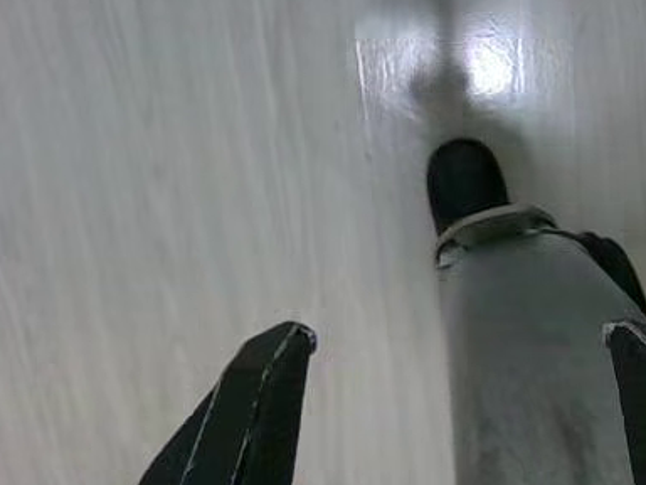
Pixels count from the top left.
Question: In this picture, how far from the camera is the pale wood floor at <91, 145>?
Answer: 26.0in

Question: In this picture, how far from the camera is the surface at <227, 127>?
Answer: 24.7in

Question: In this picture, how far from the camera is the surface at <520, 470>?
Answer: 5.6in

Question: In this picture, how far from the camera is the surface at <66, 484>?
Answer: 30.4in

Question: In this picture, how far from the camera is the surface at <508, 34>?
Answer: 22.5in

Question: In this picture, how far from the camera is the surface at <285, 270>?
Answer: 25.9in

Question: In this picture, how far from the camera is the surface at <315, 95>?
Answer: 23.9in

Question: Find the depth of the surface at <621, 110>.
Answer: 22.4in

